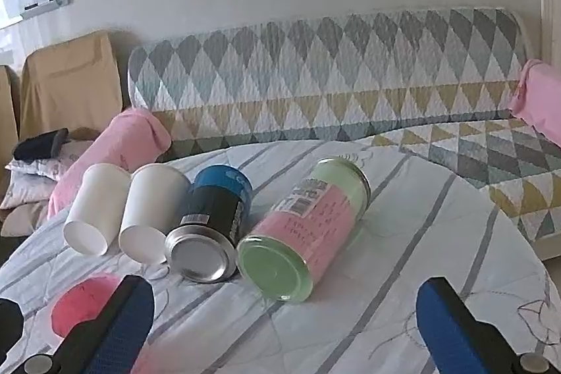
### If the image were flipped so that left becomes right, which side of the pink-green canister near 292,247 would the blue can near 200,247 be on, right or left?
right

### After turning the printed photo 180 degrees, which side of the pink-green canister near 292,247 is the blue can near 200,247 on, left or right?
right

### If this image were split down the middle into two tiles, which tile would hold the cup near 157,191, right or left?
left

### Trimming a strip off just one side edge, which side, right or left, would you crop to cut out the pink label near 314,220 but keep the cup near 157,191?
right

